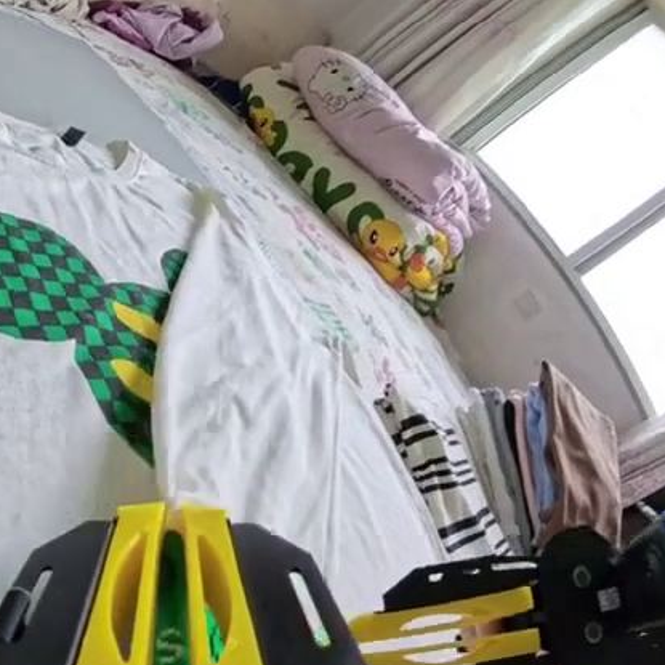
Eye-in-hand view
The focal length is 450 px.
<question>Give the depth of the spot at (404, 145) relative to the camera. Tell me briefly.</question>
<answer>Roughly 1.643 meters.</answer>
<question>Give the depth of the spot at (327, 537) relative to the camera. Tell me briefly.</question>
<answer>Roughly 0.348 meters.</answer>
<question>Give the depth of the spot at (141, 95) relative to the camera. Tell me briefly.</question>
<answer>Roughly 1.069 meters.</answer>
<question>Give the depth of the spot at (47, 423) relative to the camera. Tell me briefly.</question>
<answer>Roughly 0.208 meters.</answer>
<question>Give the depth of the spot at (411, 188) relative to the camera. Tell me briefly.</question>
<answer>Roughly 1.620 meters.</answer>
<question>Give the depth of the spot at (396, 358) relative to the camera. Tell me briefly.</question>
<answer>Roughly 1.006 meters.</answer>
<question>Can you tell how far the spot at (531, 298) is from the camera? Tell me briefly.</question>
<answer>Maybe 2.128 meters.</answer>
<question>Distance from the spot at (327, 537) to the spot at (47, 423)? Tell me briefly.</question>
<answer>0.243 meters</answer>
